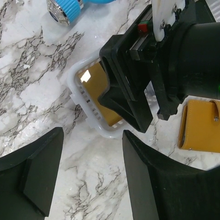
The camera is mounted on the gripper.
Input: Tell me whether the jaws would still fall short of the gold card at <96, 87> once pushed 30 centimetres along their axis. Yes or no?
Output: no
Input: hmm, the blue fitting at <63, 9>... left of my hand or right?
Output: left
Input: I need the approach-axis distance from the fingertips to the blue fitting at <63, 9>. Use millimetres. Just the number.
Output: 146
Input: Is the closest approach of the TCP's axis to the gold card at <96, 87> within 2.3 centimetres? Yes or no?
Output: no
